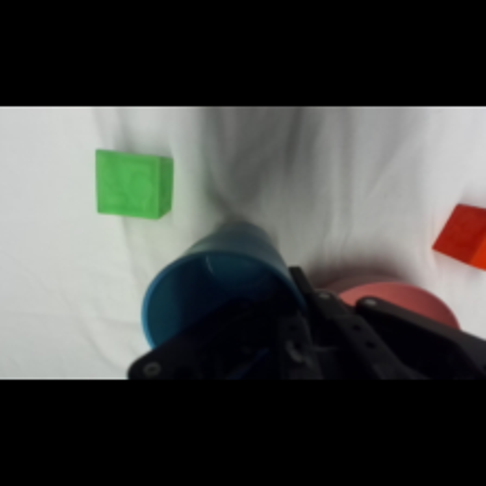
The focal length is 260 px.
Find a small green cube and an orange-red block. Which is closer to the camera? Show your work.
Small green cube: at (129, 185), depth ≈ 23.6 cm
Orange-red block: at (463, 239), depth ≈ 26.9 cm
Compare the depths: 23.6 < 26.9
Closer: small green cube
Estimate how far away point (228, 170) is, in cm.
28.1
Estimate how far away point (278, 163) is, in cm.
28.0
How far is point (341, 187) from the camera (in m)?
0.29
